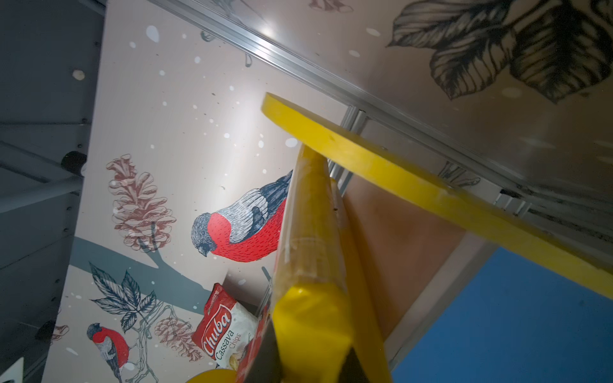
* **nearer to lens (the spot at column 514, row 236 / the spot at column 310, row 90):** The spot at column 514, row 236
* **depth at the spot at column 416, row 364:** 39.8 centimetres
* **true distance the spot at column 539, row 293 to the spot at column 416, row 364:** 23.5 centimetres
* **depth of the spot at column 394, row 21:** 17.2 centimetres
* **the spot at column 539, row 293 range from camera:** 27.8 centimetres
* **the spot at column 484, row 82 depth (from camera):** 19.3 centimetres
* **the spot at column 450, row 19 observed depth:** 14.4 centimetres
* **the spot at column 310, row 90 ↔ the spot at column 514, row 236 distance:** 43.0 centimetres
